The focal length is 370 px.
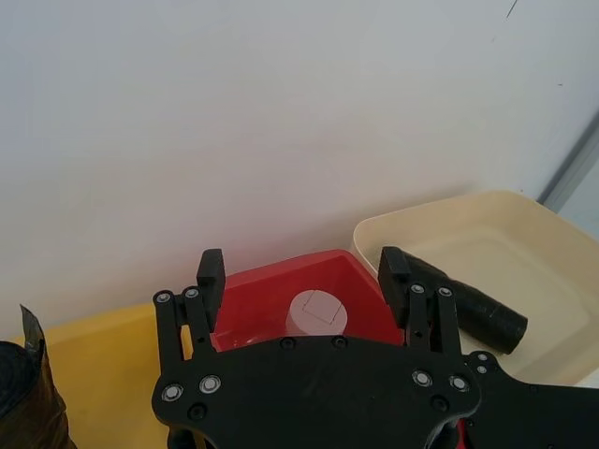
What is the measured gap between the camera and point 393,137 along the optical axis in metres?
0.423

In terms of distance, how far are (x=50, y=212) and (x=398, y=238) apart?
389mm

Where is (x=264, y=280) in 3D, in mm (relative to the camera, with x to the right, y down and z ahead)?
(-36, 60, 362)

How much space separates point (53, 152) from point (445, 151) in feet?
1.434

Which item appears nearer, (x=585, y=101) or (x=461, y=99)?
(x=461, y=99)

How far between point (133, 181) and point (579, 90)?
0.651 meters

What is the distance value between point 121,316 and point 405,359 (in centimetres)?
27.0

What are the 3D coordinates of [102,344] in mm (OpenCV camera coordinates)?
(-162, 102, 298)

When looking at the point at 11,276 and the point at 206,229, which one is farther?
the point at 206,229

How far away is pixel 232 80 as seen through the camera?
0.283 m

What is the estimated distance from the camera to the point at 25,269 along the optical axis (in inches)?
10.99

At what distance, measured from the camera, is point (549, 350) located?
0.428 meters

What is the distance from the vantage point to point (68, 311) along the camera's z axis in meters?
0.326

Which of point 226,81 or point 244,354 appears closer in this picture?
point 244,354

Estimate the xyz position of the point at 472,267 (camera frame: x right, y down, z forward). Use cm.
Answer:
(24.6, 7.1, 52.8)

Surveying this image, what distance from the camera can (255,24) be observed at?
26.7 centimetres

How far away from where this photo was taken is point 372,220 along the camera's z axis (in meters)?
0.444

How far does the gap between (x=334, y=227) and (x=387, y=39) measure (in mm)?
221

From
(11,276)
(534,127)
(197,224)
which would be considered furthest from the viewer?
(534,127)

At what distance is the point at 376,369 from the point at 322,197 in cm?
32.4

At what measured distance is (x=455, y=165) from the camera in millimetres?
523

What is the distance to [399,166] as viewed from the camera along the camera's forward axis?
18.17 inches

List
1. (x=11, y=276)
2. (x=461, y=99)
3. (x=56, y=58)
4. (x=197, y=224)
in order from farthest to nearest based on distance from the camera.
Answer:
1. (x=461, y=99)
2. (x=197, y=224)
3. (x=11, y=276)
4. (x=56, y=58)
